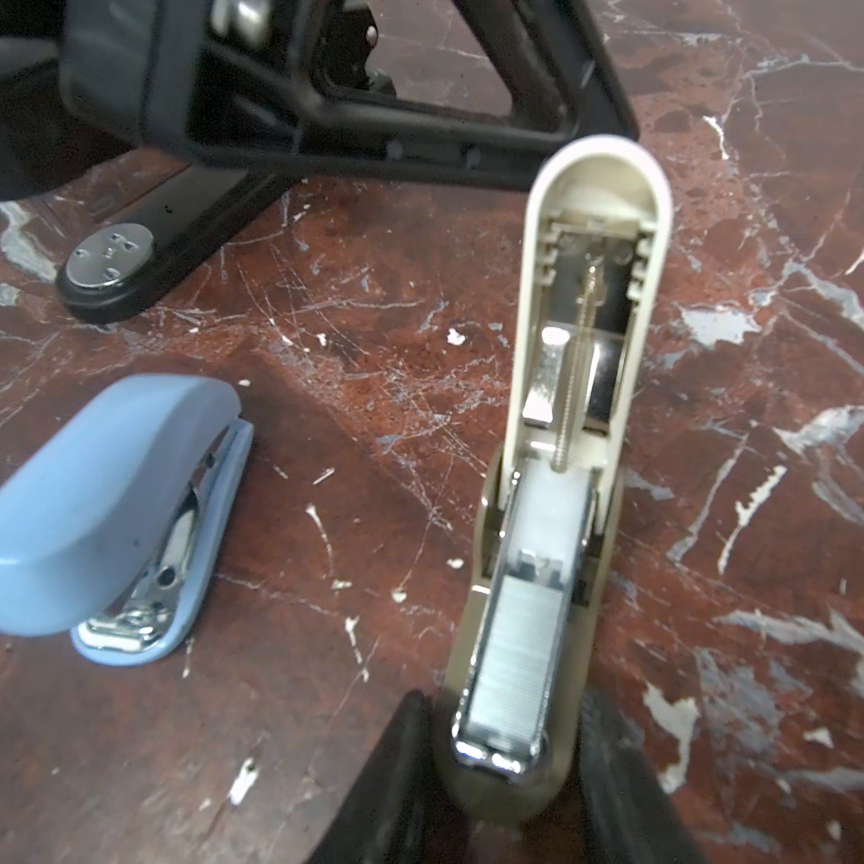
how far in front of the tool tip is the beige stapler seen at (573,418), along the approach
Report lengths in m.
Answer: Around 0.018 metres forward.
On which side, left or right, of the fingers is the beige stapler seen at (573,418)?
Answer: Right, that's it.
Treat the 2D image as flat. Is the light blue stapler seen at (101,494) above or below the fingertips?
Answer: The light blue stapler seen at (101,494) appears above the fingertips in the 2D image.
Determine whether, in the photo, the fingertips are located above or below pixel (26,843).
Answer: In the photo, the fingertips are above pixel (26,843).
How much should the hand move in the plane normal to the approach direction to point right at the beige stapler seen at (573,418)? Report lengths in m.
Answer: Move the gripper 0.015 metres right and 0.050 metres up.
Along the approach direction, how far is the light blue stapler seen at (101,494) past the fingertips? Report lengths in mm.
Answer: Approximately 18 millimetres.
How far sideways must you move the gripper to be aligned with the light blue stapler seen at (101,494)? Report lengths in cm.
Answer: About 7.5 centimetres left.
